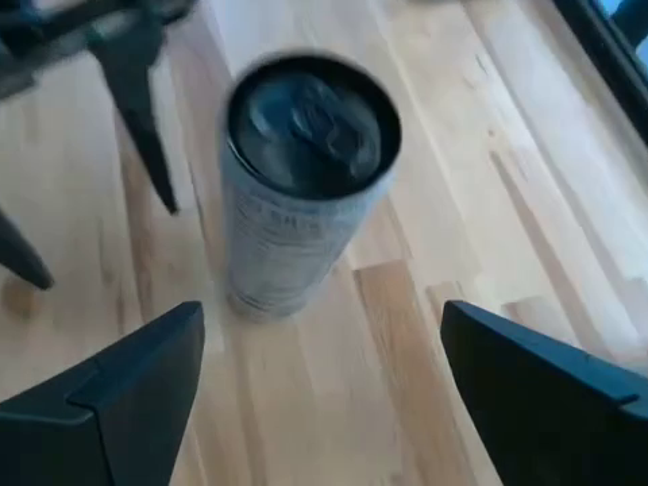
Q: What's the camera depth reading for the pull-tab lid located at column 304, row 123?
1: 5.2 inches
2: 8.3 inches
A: 1
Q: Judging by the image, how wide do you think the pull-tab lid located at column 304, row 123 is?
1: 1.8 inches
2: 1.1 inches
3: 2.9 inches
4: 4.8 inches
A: 1
